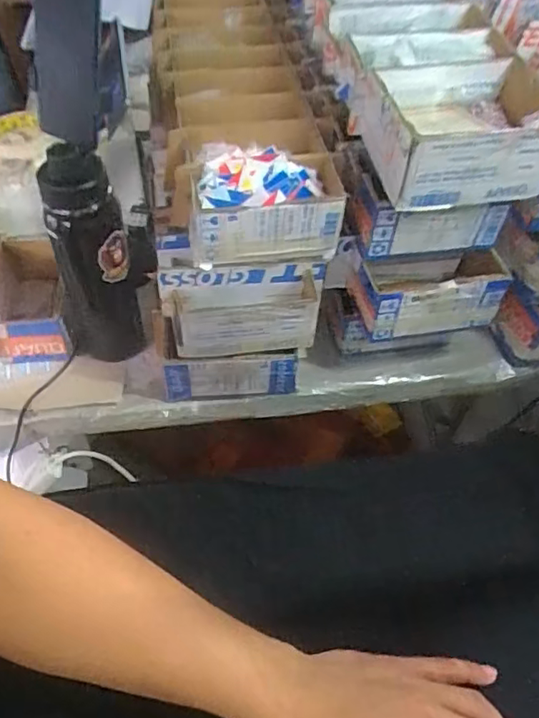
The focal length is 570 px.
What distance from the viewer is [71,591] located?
0.312 metres

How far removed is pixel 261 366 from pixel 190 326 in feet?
0.352

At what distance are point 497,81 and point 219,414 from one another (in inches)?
19.00

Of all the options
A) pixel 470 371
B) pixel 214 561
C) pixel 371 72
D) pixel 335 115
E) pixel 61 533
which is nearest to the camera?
pixel 61 533

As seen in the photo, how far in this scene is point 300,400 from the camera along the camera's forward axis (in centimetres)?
72.5

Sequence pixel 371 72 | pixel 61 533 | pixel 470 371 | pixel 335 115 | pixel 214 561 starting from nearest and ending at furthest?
pixel 61 533, pixel 214 561, pixel 371 72, pixel 335 115, pixel 470 371

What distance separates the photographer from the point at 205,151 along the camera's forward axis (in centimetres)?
66.9

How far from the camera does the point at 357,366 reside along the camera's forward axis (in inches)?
29.96

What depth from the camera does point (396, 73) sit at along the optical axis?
59.5 centimetres

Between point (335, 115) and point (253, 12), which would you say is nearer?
point (335, 115)

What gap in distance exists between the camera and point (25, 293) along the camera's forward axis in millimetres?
815

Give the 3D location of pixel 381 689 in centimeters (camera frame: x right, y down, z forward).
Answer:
(6.9, 20.4, 34.5)

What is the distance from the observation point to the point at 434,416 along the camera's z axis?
1.004m

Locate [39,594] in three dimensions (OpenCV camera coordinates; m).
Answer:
(-0.127, 0.130, 0.304)

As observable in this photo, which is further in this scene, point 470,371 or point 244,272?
point 470,371

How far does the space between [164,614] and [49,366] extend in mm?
484

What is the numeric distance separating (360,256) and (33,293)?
0.471 m

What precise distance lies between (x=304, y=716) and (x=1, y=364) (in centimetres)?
56.9

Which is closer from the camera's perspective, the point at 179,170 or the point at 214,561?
the point at 214,561

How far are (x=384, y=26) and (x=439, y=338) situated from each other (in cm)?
37.0

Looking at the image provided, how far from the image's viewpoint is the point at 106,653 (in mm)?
317

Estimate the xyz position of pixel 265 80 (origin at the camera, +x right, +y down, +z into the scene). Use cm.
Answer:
(-0.6, -36.5, 76.3)

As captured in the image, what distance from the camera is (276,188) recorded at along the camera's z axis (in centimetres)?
61.4
